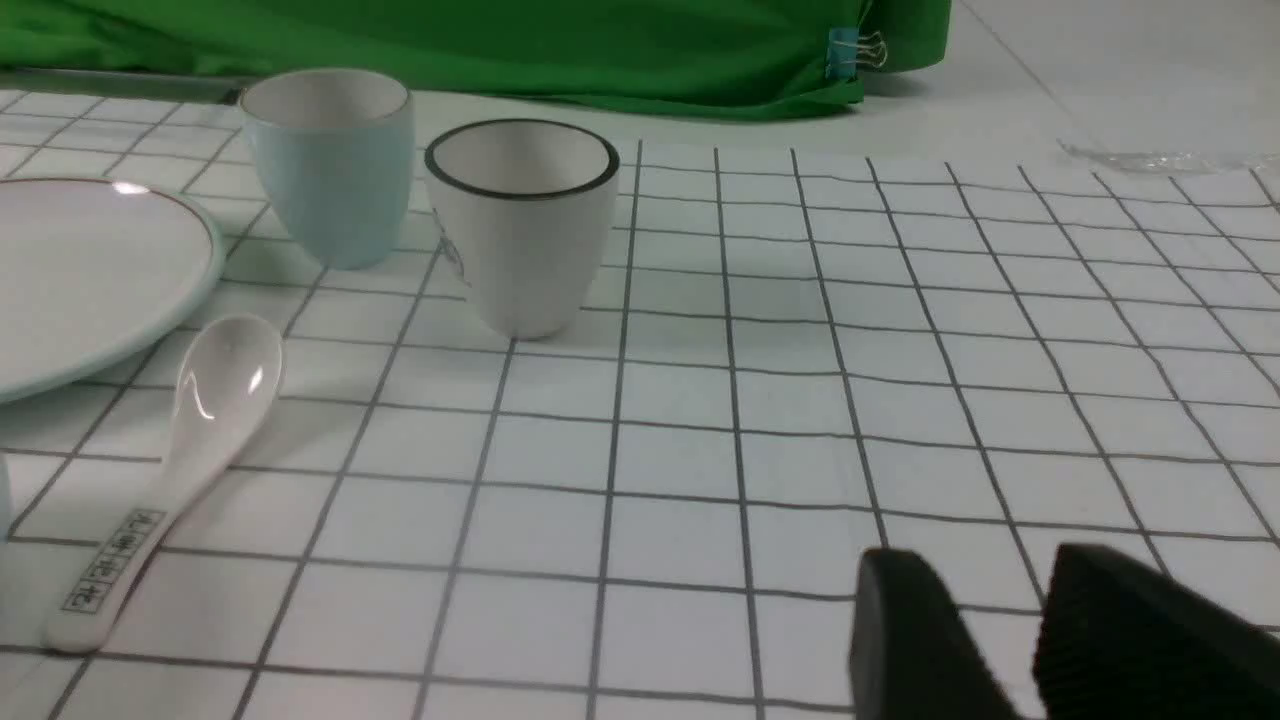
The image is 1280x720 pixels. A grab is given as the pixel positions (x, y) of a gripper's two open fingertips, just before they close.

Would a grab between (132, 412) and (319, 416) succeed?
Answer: Yes

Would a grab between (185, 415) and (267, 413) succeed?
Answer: No

